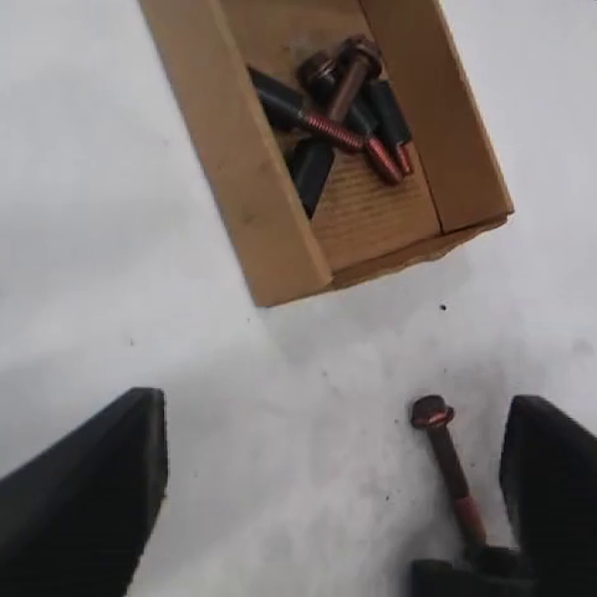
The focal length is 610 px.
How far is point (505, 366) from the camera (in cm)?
35.7
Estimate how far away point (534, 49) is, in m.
0.49
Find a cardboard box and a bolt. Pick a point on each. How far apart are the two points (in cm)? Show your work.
Cardboard box: pixel (372, 229), depth ≈ 30.3 cm
Bolt: pixel (433, 416), depth ≈ 27.9 cm
Gap across the image ≈ 9.0 cm
Depth gap = 30.3 − 27.9 = 2.4 cm
Total distance = √(gap across the image² + depth gap²) = √(9.0² + 2.4²) = 9.3 cm
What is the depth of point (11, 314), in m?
0.18
